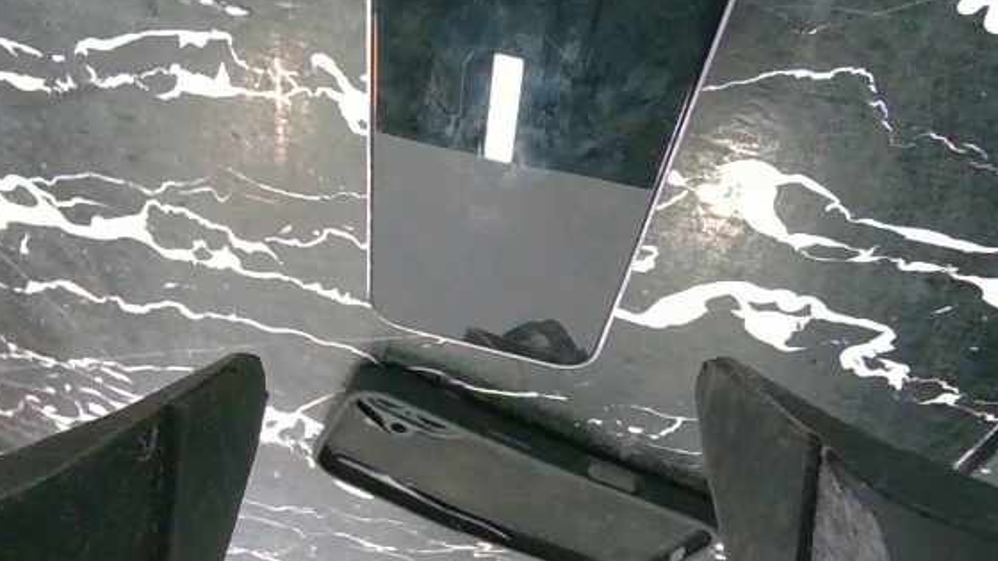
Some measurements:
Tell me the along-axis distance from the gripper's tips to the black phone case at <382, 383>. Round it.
2 inches
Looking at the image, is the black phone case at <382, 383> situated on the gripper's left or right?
left
